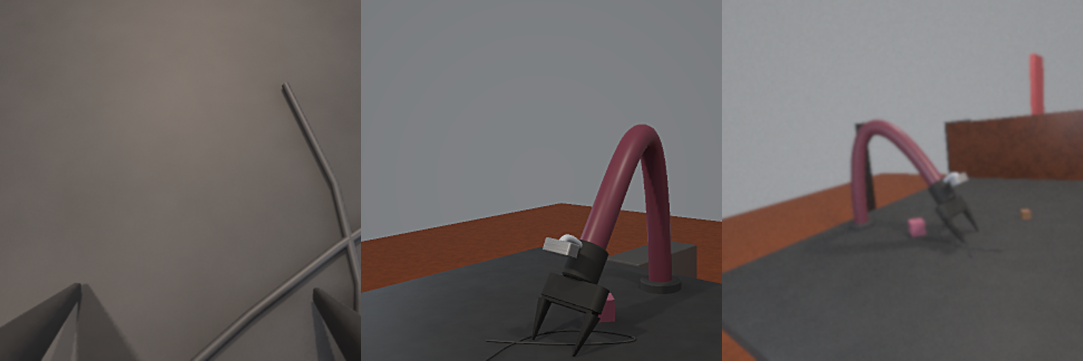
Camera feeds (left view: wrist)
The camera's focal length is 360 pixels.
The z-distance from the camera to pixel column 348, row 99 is 7.6 inches.
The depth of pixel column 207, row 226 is 6.5 inches.
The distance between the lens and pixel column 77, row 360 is 5.7 inches.
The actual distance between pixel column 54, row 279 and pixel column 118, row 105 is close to 3.6 inches.
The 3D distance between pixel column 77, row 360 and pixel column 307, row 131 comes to 5.8 inches.
